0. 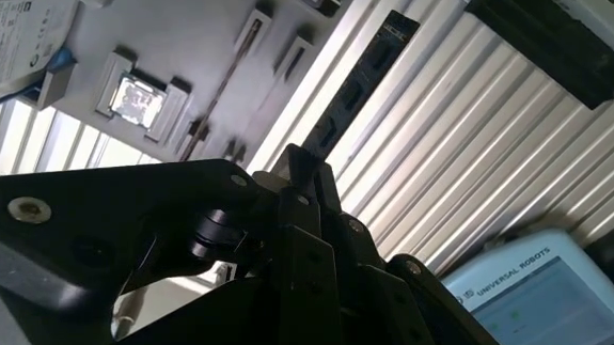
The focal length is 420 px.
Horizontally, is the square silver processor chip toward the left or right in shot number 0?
left

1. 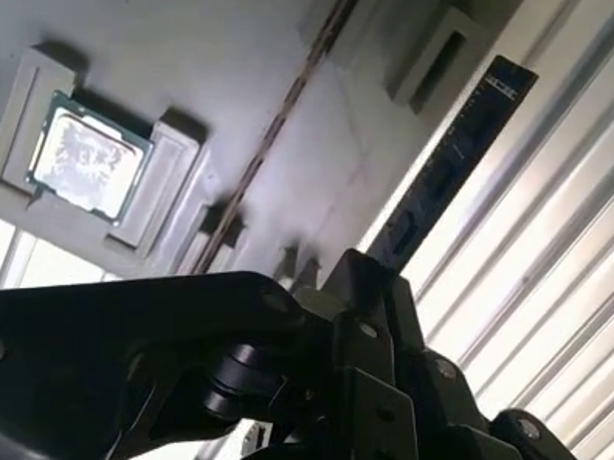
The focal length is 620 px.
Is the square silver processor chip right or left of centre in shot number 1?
left

